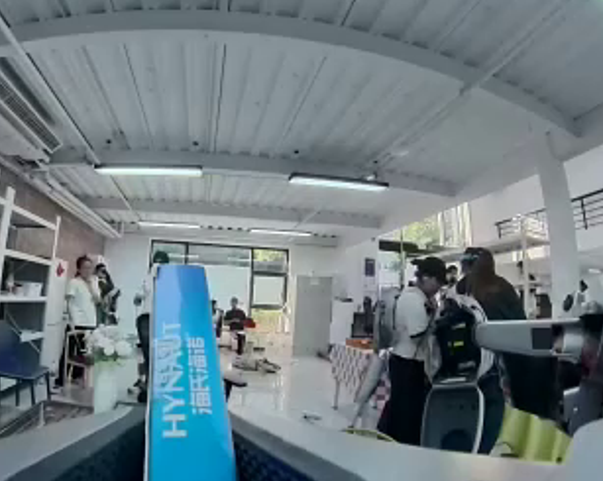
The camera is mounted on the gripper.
From the lens, the surface at column 342, row 317 is about 631 cm away.
The depth of the surface at column 91, row 240 is 468 cm.
As the crow flies, the surface at column 91, row 240 to the surface at column 30, row 228 is 217 cm.
The surface at column 8, row 244 appears at a camera distance of 220 cm.
Measured in 3D, the distance from the surface at column 22, row 8 to the surface at column 6, row 18 is 16 cm.
From the surface at column 24, row 128 to the surface at column 342, row 317 it is 616 cm.
